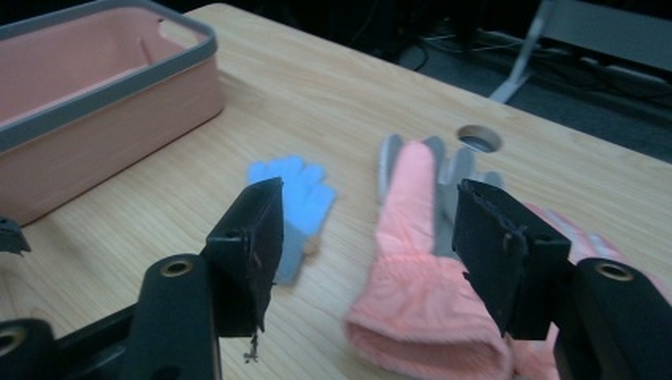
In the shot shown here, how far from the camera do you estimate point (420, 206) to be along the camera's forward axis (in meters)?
0.255

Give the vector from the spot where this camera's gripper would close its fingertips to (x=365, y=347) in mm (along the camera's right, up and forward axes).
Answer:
(10, -93, 104)

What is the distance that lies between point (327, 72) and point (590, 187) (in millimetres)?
339

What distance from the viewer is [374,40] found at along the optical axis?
1.604m

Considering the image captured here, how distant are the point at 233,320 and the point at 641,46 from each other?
5.128ft

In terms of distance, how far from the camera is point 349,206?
316 mm

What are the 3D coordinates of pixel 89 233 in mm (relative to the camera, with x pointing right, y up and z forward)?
(-209, -38, 291)

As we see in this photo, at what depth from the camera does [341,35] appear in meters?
1.630

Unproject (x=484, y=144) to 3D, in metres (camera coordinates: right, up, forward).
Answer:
(0.169, 0.051, 0.390)

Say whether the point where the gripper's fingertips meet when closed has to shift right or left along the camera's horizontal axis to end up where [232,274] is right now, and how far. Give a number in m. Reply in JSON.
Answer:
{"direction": "left", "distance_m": 0.030}

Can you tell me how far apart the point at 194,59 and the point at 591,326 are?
14.33 inches

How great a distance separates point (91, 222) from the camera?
29.8 cm

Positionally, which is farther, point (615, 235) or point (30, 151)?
point (615, 235)

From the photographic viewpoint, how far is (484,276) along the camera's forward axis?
8.3cm

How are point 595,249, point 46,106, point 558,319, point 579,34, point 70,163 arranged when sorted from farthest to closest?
point 579,34
point 46,106
point 70,163
point 595,249
point 558,319

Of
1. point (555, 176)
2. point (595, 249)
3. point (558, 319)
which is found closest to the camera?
point (558, 319)

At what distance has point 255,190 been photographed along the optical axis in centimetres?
8.9

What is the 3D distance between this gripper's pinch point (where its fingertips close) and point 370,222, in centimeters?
19.4

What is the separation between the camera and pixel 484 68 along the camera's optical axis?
66.56 inches

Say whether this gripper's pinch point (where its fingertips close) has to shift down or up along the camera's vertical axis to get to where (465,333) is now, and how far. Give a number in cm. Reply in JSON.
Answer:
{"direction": "down", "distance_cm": 7.2}

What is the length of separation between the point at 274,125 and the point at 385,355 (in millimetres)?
271

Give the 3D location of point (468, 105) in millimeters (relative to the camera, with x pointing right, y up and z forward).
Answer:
(167, 106, 431)

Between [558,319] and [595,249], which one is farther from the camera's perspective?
[595,249]

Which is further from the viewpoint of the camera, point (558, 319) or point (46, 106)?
point (46, 106)

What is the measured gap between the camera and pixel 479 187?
93 millimetres

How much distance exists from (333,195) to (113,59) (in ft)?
1.182

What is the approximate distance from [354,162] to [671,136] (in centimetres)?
170.4
